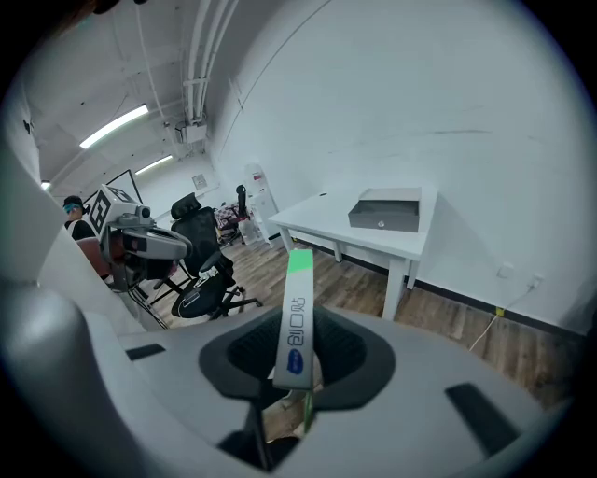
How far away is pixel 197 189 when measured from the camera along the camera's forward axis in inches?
165.46

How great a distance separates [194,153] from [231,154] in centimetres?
296.6

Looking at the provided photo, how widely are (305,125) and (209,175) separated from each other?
189.86 inches

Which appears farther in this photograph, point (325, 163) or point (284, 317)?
point (325, 163)

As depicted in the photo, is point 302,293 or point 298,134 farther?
point 298,134

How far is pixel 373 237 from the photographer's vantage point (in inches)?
16.15

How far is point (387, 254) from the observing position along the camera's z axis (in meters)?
0.374

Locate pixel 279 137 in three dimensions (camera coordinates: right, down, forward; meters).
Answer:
(-0.205, -1.047, 1.298)

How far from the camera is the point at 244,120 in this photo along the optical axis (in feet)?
5.187

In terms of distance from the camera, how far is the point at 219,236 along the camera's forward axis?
10.125ft

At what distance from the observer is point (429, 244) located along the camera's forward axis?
0.704 metres

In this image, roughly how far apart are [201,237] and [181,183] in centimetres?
461.4

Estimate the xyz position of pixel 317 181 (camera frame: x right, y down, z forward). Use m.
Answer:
(0.170, -0.506, 1.225)

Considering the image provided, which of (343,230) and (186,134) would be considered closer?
(343,230)

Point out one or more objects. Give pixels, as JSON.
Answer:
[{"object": "grey box", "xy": [384, 210]}]

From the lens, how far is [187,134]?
7.790ft

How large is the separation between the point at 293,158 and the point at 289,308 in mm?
1474

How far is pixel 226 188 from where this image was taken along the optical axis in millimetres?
4155
